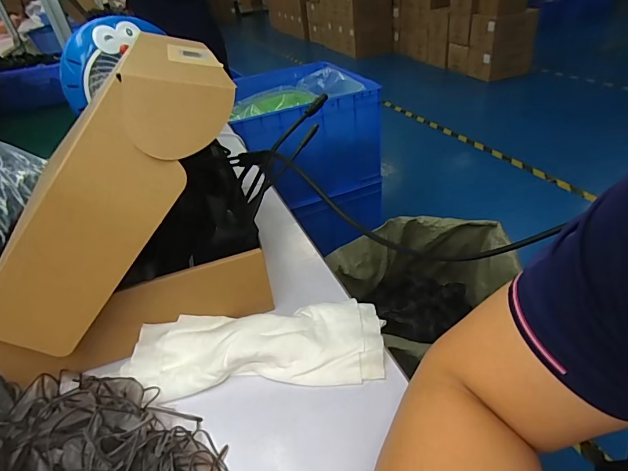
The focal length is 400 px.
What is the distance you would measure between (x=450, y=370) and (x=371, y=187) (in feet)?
3.90

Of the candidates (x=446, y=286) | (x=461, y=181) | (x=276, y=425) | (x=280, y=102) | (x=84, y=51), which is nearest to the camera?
(x=276, y=425)

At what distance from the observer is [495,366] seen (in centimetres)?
25.0

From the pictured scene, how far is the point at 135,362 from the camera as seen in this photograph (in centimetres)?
38.2

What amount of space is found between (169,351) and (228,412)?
8.4cm

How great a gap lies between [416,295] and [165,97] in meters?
0.86

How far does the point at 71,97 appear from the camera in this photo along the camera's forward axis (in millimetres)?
743

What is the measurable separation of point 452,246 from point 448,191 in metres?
1.17

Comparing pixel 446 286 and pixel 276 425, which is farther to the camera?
pixel 446 286

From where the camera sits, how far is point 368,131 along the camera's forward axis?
4.321 feet

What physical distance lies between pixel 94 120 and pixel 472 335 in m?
0.31

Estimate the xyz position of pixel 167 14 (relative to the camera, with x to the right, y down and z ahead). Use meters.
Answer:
(-0.567, -0.862, 1.582)

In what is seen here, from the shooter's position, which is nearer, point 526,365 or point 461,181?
point 526,365

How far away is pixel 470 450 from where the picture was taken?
8.95 inches

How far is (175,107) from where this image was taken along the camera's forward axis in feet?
0.99

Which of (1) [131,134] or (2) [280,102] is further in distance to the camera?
(2) [280,102]

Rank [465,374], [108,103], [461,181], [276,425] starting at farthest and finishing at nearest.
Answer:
[461,181] → [276,425] → [108,103] → [465,374]

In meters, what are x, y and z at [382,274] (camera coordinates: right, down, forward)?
(0.186, 0.105, 1.057)

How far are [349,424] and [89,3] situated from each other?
7.458 ft

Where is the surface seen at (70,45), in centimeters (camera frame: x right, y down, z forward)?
(-46.8, -36.7, 79.2)

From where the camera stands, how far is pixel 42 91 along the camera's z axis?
1225 mm

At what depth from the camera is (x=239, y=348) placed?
1.213ft

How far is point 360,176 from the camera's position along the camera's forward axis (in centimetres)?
139.1
